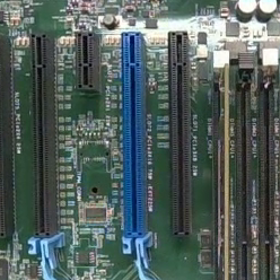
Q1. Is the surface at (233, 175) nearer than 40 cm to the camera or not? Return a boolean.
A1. True

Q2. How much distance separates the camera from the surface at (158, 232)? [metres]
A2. 0.204 m.

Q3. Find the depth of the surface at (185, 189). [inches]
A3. 7.8 in.

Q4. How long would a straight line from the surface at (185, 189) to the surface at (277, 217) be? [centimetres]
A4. 4.4 cm.

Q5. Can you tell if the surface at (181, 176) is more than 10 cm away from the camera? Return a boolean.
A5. True

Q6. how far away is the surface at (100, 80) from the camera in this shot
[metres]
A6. 0.209 m.

